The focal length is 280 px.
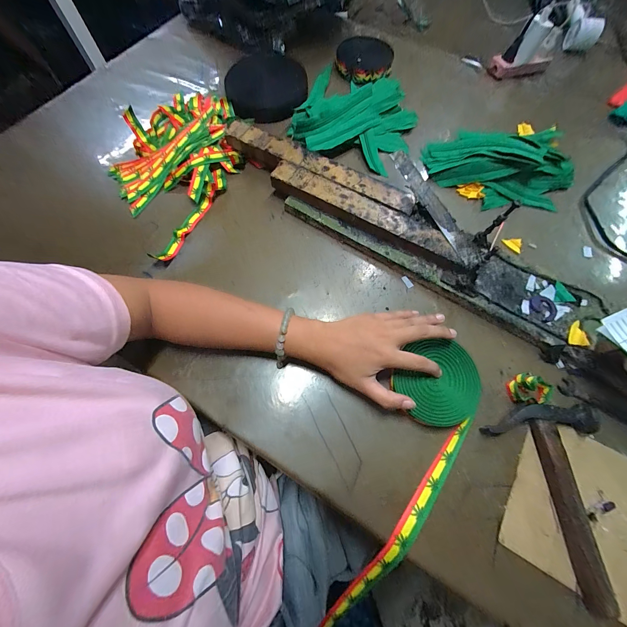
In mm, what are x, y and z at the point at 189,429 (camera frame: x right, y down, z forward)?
(-108, 101, 241)

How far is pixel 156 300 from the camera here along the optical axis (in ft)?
0.997

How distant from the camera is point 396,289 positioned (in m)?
0.397

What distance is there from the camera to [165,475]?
0.202 metres

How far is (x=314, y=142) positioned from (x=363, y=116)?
114 millimetres

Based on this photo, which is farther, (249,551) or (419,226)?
(419,226)

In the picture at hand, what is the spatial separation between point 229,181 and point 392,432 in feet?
1.481

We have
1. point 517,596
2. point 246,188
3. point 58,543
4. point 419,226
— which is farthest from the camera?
point 246,188

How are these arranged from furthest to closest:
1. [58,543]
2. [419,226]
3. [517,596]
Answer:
1. [419,226]
2. [517,596]
3. [58,543]

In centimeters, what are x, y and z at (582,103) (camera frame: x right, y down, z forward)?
(57.3, -44.7, 59.1)

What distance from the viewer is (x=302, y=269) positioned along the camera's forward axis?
1.330 ft

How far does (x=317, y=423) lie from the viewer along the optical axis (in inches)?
12.99

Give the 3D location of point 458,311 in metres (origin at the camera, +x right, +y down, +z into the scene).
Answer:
(0.202, -0.003, 0.385)

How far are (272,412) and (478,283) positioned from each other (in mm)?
324

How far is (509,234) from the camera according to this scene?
1.420 ft

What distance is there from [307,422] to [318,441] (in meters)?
0.024

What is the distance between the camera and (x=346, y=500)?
30.0 centimetres

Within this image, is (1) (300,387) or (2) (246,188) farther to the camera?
(2) (246,188)

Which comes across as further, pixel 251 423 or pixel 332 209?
pixel 332 209

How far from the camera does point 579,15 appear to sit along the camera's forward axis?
0.623 meters

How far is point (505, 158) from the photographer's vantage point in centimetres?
43.7

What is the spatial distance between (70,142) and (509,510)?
2.955 ft

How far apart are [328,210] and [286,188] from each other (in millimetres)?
74
